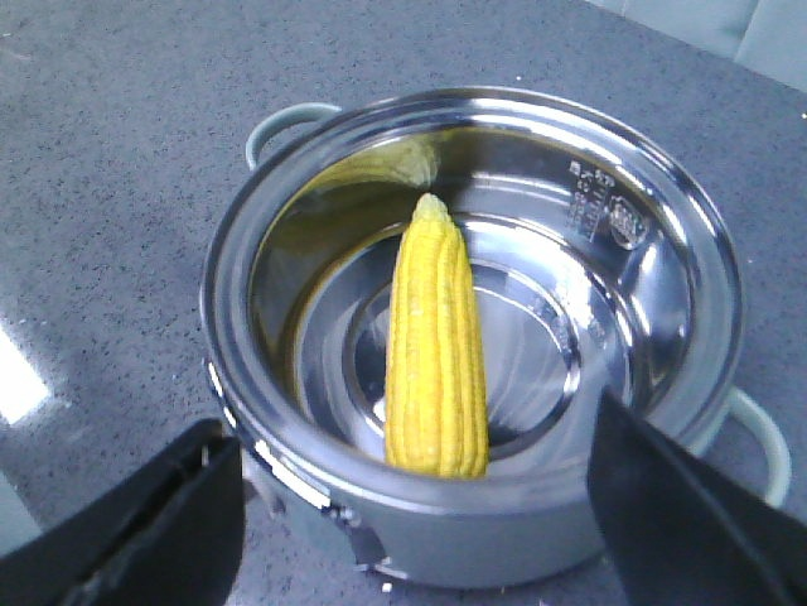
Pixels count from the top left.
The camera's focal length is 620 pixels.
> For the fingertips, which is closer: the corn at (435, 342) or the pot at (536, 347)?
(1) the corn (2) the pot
(1)
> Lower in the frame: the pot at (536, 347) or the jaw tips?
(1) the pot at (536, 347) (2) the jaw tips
(2)
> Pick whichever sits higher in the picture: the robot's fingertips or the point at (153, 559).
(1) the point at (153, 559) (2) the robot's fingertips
(2)
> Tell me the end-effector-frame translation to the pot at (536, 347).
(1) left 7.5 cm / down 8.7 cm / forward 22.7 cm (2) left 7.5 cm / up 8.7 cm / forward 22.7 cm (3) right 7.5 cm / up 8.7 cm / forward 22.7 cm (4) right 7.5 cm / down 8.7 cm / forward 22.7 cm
(4)
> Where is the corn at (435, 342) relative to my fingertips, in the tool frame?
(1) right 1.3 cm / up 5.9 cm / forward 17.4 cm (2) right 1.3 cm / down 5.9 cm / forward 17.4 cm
(2)
